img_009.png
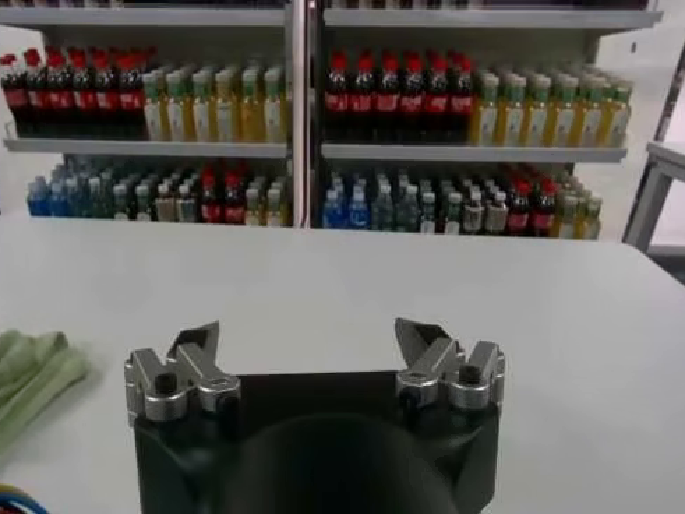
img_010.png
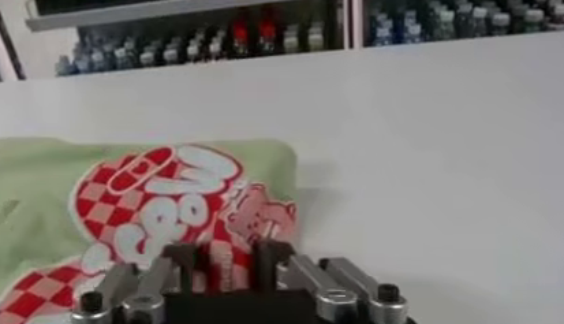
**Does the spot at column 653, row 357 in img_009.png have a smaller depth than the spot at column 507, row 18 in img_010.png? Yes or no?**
Yes.

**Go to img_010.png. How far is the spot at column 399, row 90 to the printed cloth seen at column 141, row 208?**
24.8 cm.

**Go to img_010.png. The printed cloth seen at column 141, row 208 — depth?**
24.0 cm.

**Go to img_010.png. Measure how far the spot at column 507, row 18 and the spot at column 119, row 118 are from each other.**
115.0 cm.

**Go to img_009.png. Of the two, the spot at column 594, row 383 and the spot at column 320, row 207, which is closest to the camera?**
The spot at column 594, row 383.

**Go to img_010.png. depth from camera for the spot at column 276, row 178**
26.2 cm.

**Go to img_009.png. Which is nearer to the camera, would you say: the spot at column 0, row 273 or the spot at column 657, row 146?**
The spot at column 0, row 273.

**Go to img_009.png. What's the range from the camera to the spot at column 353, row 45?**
153.4 cm.

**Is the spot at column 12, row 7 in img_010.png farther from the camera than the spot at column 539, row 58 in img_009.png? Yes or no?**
Yes.

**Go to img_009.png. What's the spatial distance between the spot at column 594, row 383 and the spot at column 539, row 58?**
151.6 cm.

